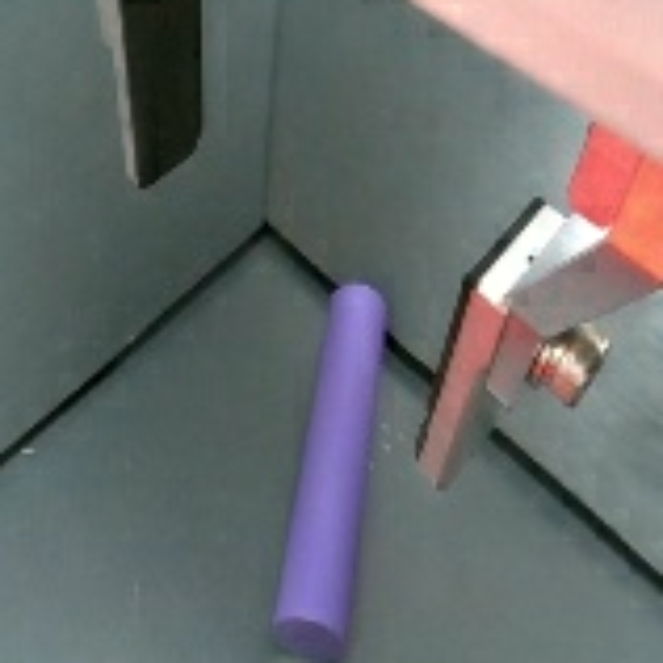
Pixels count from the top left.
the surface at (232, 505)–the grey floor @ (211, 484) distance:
0.014 m.
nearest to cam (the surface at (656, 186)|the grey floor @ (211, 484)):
The surface at (656, 186).
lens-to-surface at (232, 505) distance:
0.322 m.
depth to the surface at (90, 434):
0.334 m.
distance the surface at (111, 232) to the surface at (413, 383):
0.178 m.
